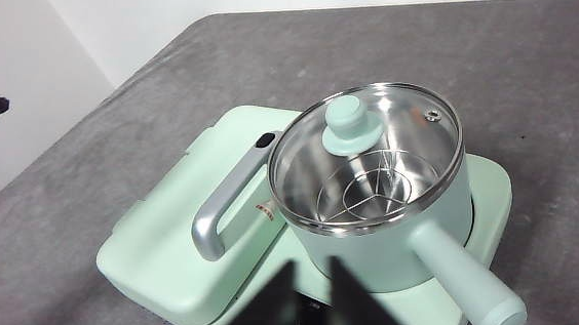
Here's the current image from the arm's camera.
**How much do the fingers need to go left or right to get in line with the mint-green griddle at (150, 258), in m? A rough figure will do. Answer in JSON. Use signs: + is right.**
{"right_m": -0.15}

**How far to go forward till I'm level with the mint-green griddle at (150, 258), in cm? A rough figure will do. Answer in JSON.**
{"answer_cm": 27}

